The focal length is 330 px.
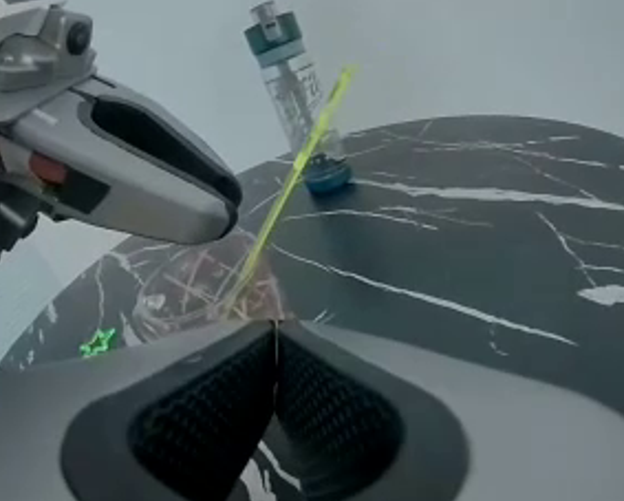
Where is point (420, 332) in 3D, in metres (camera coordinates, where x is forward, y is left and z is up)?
(0.229, -0.073, -0.057)

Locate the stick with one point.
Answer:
(296, 173)

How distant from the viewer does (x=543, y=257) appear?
0.231 meters

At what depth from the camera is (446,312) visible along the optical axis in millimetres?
233

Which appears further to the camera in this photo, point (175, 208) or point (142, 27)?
point (142, 27)

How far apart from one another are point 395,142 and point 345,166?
13.3 centimetres

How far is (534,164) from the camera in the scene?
1.052ft

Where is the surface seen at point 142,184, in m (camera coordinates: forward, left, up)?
(0.124, 0.069, 0.024)

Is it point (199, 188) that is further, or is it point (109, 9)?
point (109, 9)

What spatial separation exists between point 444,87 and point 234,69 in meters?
0.475

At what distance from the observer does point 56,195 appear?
0.393 feet

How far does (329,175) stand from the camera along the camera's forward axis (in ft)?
1.438

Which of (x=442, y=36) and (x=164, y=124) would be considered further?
(x=442, y=36)

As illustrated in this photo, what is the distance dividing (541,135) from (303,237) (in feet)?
1.046

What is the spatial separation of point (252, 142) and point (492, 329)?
69.9 cm

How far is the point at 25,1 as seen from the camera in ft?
0.269

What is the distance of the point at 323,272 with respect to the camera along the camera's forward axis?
32.0 cm

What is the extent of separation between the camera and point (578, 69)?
0.526m
